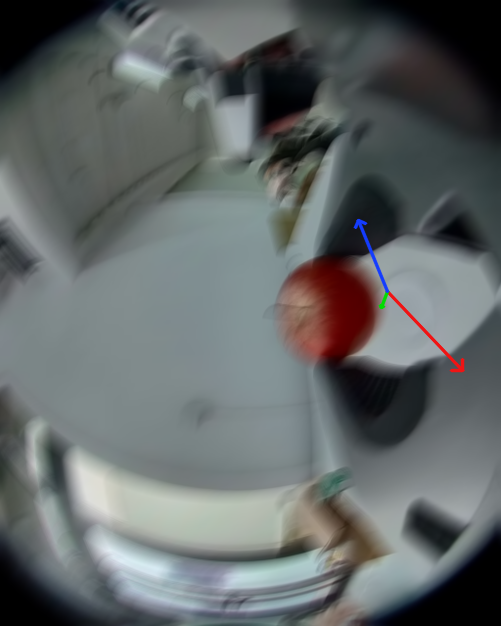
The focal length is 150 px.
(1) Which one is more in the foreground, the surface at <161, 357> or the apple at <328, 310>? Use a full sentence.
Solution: Depth-wise, of the surface at <161, 357> and the apple at <328, 310>, the nearer is the apple at <328, 310>.
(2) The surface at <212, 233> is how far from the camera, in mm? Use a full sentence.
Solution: The surface at <212, 233> lies at roughly 1077mm from the camera.
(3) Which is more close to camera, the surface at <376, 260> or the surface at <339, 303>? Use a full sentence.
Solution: Comparing how far the surface at <376, 260> and the surface at <339, 303> are from the camera, the nearer is the surface at <339, 303>.
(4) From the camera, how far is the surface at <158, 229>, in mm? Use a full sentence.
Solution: Looking through the camera, the surface at <158, 229> is about 1059mm away.
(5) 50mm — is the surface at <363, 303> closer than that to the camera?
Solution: no
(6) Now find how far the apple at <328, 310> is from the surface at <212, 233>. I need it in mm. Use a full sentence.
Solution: The Euclidean distance from the surface at <212, 233> to the apple at <328, 310> measures 1225mm.
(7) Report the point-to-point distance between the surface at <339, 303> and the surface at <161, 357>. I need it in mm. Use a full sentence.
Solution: The distance from the surface at <339, 303> to the surface at <161, 357> is 737mm.
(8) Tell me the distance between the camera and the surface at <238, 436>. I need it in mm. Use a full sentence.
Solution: The surface at <238, 436> sits 499mm from the camera.
